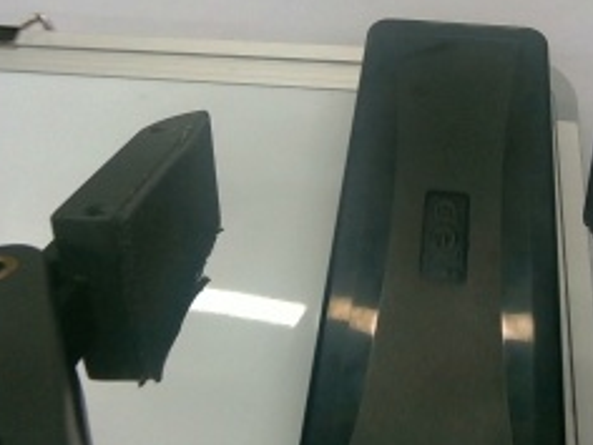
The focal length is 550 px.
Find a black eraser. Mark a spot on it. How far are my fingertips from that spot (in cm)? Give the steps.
Where the fingertips would meet: at (406, 182), depth ≈ 11.2 cm
Black eraser: at (448, 227), depth ≈ 12.3 cm
Ahead = object depth − fingertip depth = 12.3 − 11.2 = 1.1 cm
Right of the fingertips ≈ 1.0 cm
Down from the fingertips ≈ 1.1 cm
Distance = √(ahead² + right² + down²) = √(1.1² + 1.0² + 1.1²) = 1.8 cm
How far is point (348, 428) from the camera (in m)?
0.105
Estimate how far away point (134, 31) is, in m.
0.209
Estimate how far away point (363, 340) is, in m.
0.112
